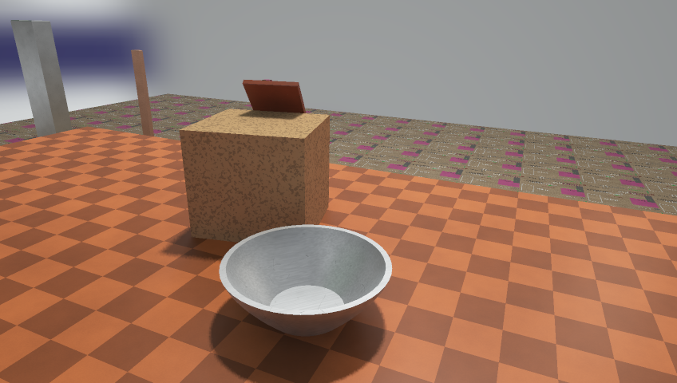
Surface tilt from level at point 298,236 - 61 degrees
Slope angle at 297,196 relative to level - 90 degrees
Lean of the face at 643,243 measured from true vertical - 90 degrees
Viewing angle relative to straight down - 69 degrees
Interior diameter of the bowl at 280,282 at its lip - 108mm
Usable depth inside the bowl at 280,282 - 37mm
